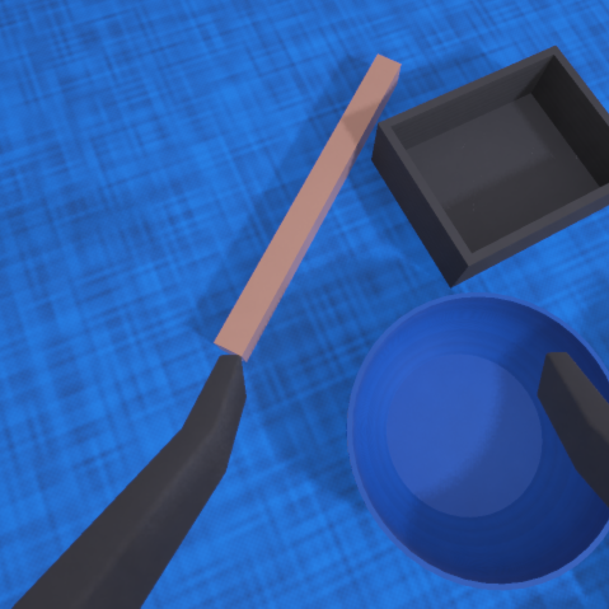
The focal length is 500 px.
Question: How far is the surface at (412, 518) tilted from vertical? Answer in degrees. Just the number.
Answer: 41

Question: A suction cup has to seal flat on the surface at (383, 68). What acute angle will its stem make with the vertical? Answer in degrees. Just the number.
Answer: 0

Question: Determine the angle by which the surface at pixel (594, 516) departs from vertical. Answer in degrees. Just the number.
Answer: 8

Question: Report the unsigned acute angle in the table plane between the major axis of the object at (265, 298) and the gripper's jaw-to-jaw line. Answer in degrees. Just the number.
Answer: 64

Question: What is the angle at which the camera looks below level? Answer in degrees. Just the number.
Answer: 74

